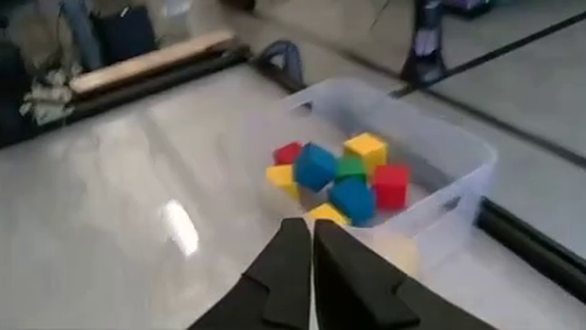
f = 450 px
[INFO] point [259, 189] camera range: 47.7 cm
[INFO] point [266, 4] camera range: 377.6 cm
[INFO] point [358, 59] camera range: 260.7 cm
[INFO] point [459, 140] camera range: 38.7 cm
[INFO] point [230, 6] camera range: 387.4 cm
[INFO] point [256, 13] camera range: 360.8 cm
